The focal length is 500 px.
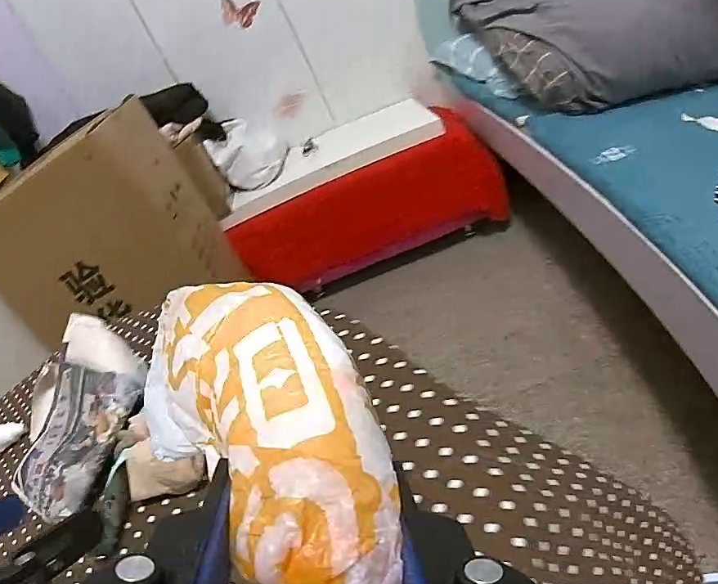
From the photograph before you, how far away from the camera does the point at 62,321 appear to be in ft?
3.369

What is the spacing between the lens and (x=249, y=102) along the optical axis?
1507mm

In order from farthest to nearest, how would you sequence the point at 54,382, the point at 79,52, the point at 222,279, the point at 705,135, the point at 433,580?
the point at 79,52
the point at 222,279
the point at 705,135
the point at 54,382
the point at 433,580

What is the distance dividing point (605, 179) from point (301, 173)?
0.852 meters

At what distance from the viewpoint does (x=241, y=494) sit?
9.6 centimetres

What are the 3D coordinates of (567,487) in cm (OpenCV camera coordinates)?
(9.5, 8.4, 19.8)

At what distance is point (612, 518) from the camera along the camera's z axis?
205 millimetres

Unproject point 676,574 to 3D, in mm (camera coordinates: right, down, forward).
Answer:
(211, 171, 238)

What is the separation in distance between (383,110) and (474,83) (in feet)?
1.123

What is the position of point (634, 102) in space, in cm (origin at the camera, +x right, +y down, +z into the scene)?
(63.1, -44.4, 97.0)

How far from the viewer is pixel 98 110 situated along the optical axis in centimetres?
139.9

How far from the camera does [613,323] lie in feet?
3.538

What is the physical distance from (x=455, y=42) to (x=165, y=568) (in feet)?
5.229

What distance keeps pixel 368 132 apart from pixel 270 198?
0.357 m

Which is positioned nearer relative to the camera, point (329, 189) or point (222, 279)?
point (222, 279)

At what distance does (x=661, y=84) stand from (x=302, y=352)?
3.885ft

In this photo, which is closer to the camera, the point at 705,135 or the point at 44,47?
the point at 705,135

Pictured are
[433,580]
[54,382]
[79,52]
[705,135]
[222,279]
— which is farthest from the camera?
[79,52]

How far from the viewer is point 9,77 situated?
119.8cm

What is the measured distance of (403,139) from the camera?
1356mm

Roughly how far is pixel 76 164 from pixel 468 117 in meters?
1.111

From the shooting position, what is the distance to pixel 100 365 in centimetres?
29.0

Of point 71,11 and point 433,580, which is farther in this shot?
point 71,11
